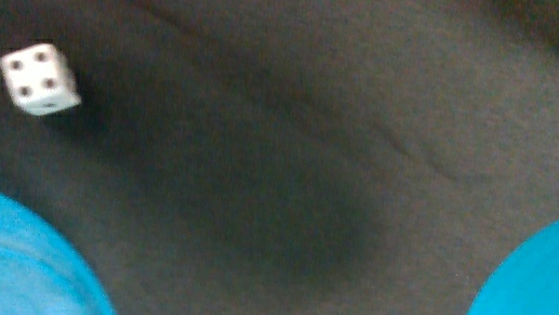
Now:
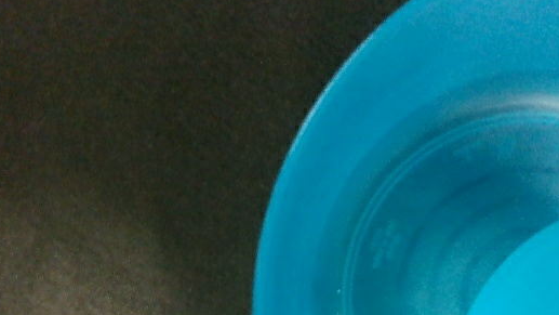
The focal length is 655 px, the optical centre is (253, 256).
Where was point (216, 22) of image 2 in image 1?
out of view
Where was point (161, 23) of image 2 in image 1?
out of view
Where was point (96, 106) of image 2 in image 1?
out of view
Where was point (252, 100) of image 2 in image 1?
out of view
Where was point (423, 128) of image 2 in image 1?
out of view
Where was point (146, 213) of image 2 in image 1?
out of view
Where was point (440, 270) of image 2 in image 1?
out of view
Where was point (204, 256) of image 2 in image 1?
out of view
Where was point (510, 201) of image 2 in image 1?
out of view
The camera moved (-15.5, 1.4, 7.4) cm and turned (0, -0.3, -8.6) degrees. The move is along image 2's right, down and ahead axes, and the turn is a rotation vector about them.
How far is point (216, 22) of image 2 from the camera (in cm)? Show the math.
In image 1: out of view, so can't triangulate
Depth by eye: about 14.9 cm
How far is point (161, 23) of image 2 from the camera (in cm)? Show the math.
In image 1: out of view, so can't triangulate
Depth by eye: about 14.9 cm
